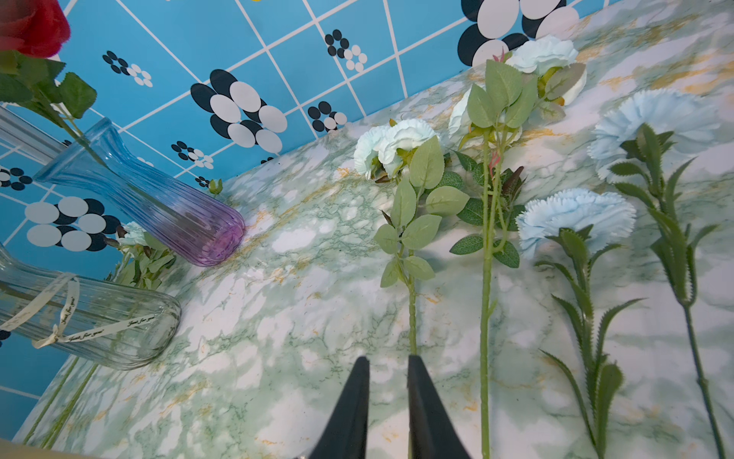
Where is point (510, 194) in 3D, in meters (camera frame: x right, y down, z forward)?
(0.123, -0.027, 0.244)

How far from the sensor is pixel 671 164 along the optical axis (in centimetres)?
20.7

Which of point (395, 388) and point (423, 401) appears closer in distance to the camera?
point (423, 401)

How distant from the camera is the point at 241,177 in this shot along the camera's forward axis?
606 millimetres

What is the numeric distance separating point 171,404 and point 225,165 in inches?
18.27

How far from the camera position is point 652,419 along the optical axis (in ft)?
0.472

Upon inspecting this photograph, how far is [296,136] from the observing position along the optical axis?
0.543 m

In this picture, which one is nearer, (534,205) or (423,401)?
(423,401)

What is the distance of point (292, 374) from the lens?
26.1 cm

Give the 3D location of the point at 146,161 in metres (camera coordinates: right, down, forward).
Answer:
(-0.566, -0.142, 0.616)

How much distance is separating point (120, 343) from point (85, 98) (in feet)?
0.931

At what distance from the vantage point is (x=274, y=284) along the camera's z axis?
0.348m

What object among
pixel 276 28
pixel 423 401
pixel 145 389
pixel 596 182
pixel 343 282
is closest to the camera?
pixel 423 401

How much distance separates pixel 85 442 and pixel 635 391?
0.609m

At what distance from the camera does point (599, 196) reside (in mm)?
166

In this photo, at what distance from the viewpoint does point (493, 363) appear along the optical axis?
191 millimetres

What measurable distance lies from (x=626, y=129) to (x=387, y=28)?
0.339 metres

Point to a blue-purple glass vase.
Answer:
(159, 186)
